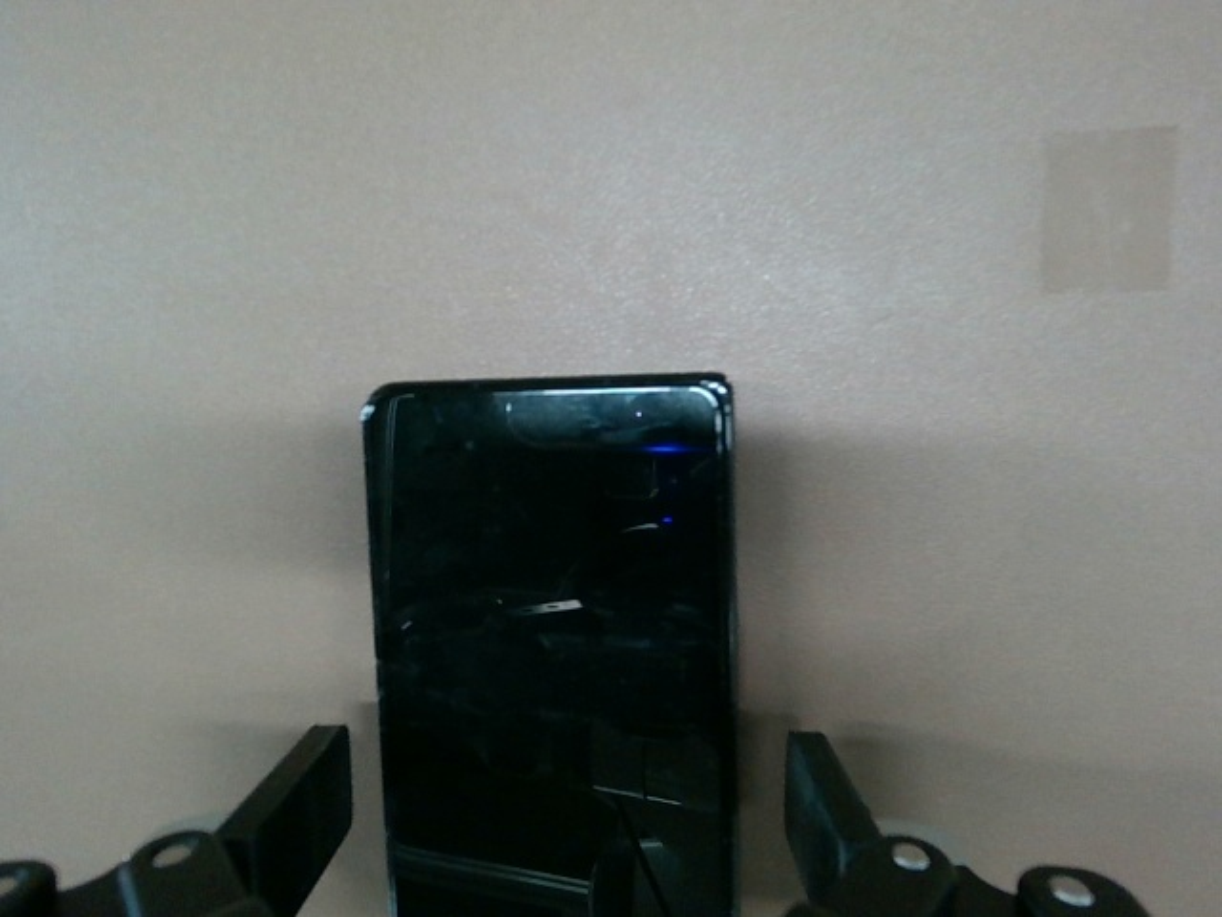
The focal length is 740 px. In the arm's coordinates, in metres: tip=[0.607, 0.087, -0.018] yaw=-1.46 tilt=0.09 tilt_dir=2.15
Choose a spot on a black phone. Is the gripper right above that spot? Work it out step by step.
Black phone: pixel (554, 514)
Where the gripper would land: (570, 746)
Error right in the image ≈ 0.001 m
Error up in the image ≈ 0.055 m
Image right, in the arm's axes = (cos(yaw), sin(yaw)) = (cos(-1.46), sin(-1.46)) = (0.111, -0.994)
Image up, in the arm's axes = (-sin(yaw), cos(yaw)) = (0.994, 0.111)
Move = error right × image right + error up × image up = 0.001 × (0.111, -0.994) + 0.055 × (0.994, 0.111) = (0.055, 0.005) m
Target = tip + move = (0.607, 0.087) + (0.055, 0.005) = (0.662, 0.092) m
Distance to move = √(0.055² + 0.005²) = 0.055 m
Lined up (within 0.02 m)? 0.055 ≥ 0.02, so no
